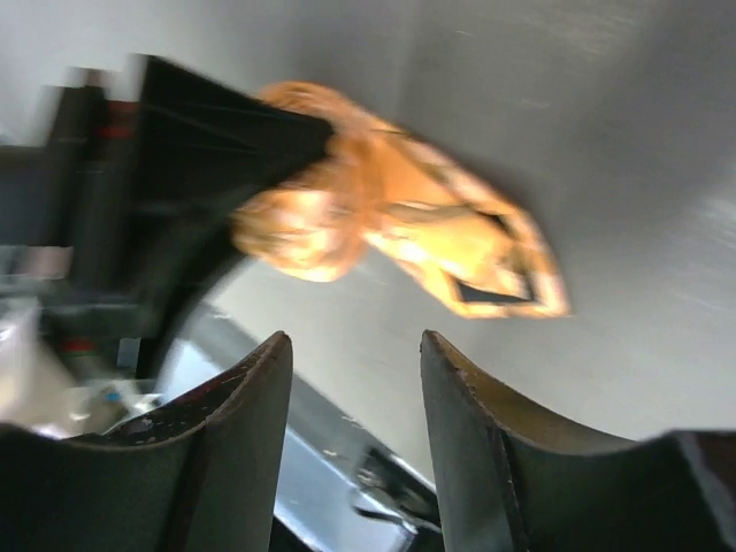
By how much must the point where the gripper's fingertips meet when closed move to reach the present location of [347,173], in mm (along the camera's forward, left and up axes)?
(35, 4, 64)

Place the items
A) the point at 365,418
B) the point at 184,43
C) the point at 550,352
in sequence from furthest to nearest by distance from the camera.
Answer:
the point at 365,418, the point at 184,43, the point at 550,352

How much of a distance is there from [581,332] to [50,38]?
406 millimetres

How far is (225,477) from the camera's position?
75mm

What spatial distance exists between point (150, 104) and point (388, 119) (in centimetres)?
8.8

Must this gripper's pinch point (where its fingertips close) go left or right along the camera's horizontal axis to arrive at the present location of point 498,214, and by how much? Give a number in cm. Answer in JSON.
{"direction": "right", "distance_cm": 5.2}

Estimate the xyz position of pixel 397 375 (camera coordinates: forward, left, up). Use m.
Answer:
(0.295, -0.019, -0.062)

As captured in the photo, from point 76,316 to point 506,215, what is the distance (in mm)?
142

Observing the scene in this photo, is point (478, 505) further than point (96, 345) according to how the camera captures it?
No

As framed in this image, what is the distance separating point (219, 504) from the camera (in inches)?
2.81

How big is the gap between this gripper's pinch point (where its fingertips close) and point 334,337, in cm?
17.3

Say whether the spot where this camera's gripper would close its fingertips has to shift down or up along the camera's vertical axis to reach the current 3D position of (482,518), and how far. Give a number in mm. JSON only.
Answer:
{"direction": "down", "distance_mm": 20}

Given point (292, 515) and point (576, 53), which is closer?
point (576, 53)

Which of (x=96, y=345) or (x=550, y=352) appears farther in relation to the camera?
(x=550, y=352)

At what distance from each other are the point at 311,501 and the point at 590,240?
579mm

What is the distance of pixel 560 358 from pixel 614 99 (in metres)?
0.11

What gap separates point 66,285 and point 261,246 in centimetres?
8.0

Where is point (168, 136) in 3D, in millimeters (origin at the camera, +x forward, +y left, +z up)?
(153, 68, 49)

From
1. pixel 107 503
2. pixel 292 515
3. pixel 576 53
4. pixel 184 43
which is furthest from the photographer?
pixel 292 515

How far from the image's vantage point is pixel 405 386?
0.30 m

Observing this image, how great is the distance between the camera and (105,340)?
0.14 meters

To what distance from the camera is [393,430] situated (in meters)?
0.34

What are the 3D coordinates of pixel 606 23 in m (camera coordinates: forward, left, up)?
(0.120, -0.065, 0.069)

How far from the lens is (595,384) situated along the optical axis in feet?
0.64

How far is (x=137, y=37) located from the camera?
0.853ft

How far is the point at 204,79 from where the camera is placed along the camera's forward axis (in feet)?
0.54

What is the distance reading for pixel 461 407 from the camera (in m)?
0.09
